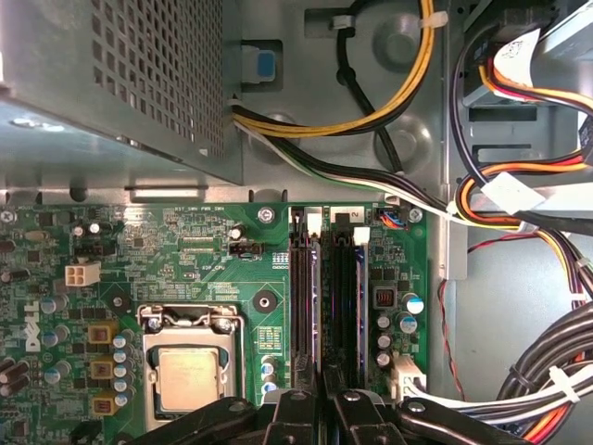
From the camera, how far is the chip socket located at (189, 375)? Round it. 18 cm.
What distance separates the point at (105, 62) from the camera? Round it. 6 cm.
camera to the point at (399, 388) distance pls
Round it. 16 cm.
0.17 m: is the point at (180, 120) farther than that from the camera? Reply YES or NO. NO.
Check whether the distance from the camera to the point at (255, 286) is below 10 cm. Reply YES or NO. NO.
